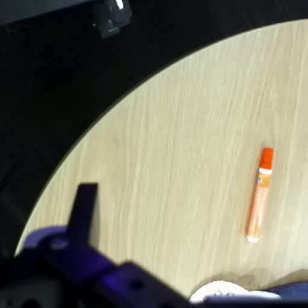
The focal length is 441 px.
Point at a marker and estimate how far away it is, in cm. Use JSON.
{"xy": [260, 195], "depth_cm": 58.9}
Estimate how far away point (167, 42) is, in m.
1.27
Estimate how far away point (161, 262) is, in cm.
60.4
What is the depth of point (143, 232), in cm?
59.0
